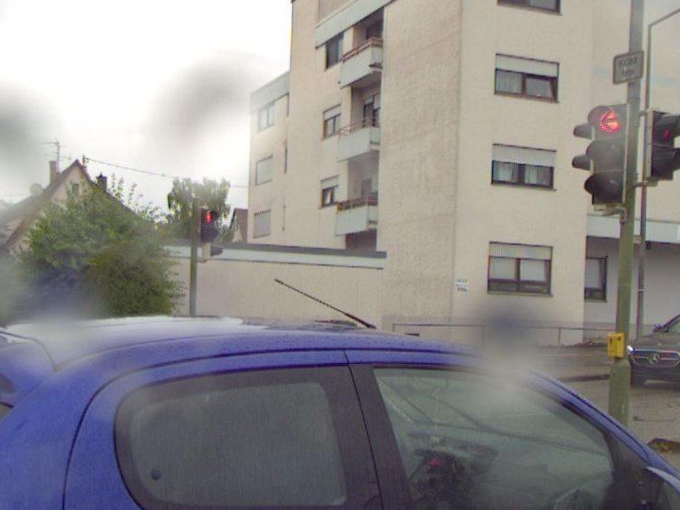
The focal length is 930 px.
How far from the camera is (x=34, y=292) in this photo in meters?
17.6

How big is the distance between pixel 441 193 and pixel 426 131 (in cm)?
236

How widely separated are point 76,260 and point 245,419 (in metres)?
14.9

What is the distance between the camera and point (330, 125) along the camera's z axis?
1515 inches

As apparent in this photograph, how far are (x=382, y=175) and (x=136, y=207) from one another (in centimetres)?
1701

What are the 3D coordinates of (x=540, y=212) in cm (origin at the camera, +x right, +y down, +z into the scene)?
(639, -127, 3159)

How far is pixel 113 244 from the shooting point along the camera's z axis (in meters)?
16.6

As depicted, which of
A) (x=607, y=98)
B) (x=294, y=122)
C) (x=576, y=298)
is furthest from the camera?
(x=294, y=122)

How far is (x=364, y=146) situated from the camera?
116 feet

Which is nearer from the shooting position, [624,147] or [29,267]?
[624,147]

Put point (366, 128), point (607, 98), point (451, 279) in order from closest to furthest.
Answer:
point (607, 98) → point (451, 279) → point (366, 128)

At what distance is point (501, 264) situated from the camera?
102 feet

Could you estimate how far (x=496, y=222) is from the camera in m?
30.8

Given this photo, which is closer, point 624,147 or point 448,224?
point 624,147

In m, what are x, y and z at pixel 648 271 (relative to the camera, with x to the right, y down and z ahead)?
(11.07, 0.65, 35.73)

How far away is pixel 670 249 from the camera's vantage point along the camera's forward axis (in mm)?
36241

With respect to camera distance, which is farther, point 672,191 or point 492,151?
point 672,191

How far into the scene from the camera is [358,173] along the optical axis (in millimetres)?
37122

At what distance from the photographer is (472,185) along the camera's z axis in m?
30.5

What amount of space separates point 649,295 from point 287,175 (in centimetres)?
1557

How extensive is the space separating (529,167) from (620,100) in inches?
937

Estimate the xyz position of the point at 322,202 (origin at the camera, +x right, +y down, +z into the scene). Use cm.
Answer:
(-79, -203, 3837)

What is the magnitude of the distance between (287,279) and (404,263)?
12.4 meters
